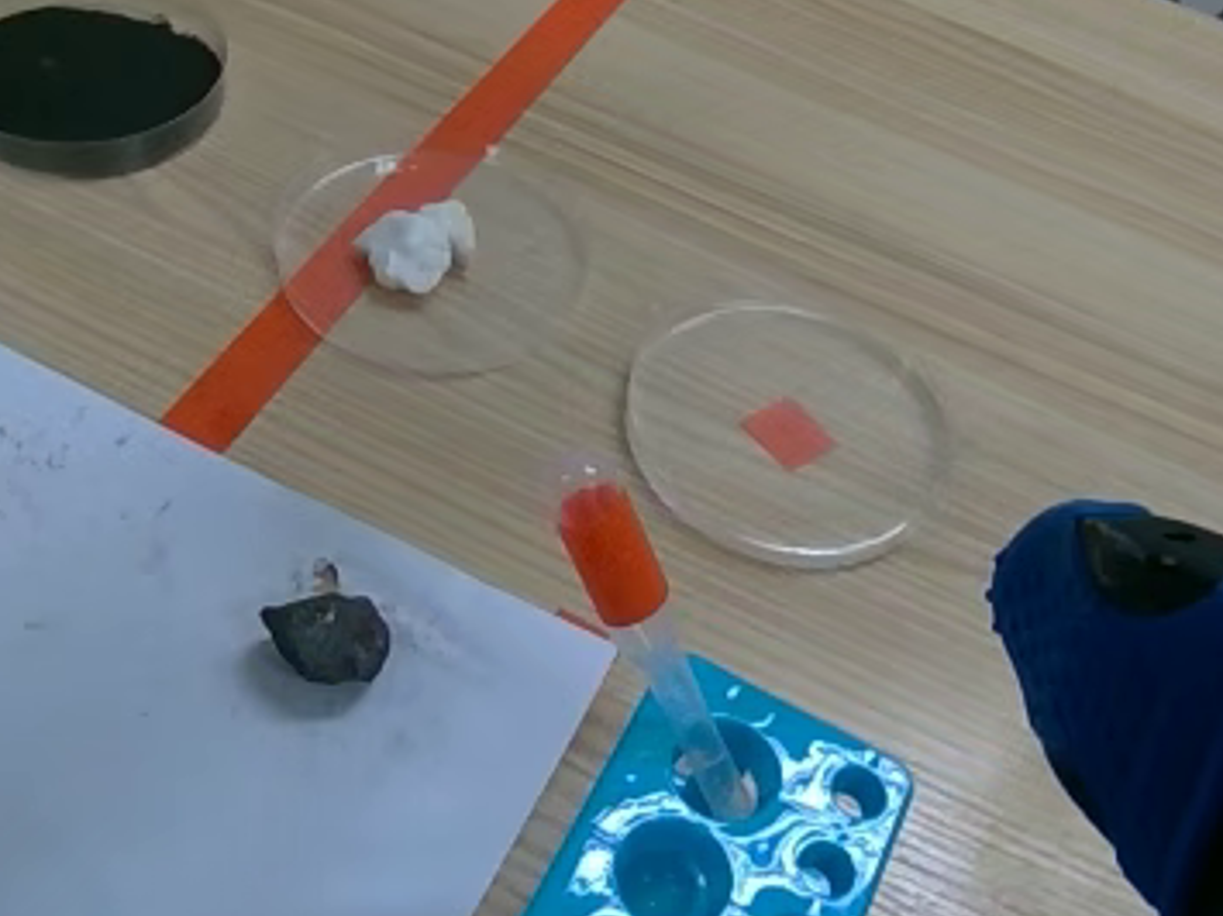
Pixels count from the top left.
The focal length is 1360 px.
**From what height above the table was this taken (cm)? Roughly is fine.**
29

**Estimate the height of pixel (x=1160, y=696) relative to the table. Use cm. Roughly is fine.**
21

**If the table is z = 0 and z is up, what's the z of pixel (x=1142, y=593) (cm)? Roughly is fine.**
21

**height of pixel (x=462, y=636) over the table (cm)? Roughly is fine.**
0

